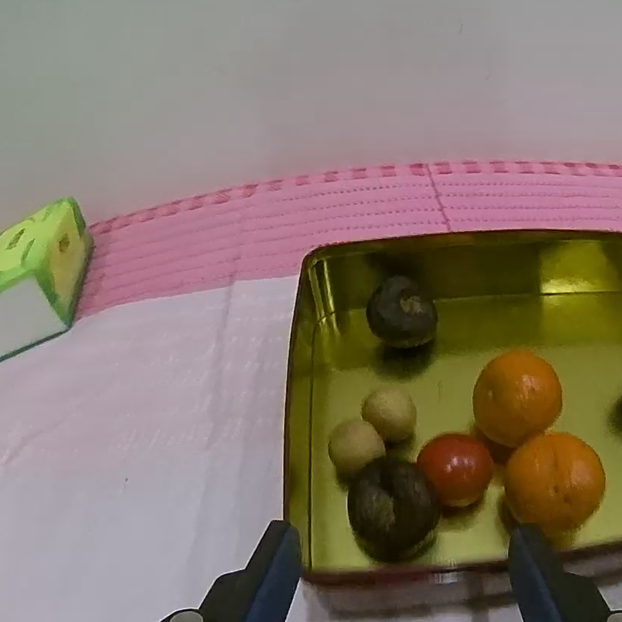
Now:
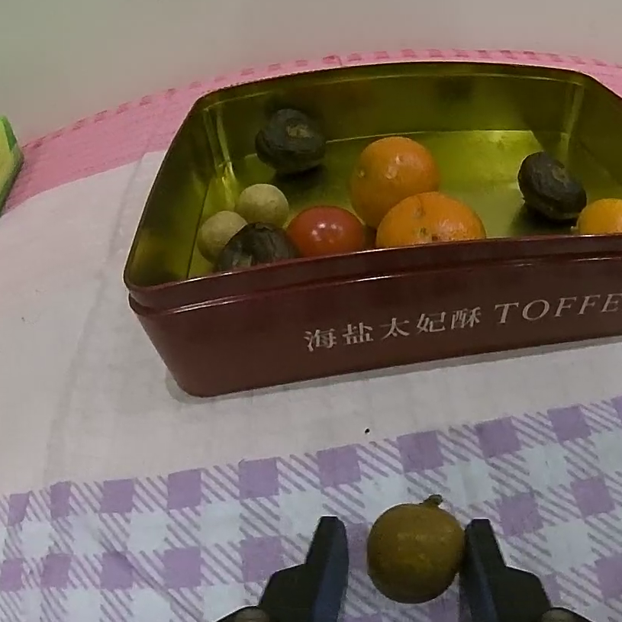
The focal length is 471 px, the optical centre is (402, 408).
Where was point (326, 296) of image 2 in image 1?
[479, 576]
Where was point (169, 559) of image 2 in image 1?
out of view
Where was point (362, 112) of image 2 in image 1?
[470, 274]
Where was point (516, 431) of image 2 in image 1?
out of view
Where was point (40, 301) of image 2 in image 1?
[142, 461]
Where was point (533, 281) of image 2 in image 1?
out of view
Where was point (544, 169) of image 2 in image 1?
out of view
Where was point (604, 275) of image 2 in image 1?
out of view
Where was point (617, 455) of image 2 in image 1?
out of view
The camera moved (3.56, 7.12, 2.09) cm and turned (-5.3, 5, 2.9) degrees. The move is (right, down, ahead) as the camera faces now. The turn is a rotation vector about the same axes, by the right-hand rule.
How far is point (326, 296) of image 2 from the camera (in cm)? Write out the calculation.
In image 1: (479, 576)
Lens distortion: too large to triangulate
Depth by eye ≈ 12.9 cm
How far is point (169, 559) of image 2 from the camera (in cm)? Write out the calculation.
In image 1: out of view, so can't triangulate
Depth by eye ≈ 12.6 cm
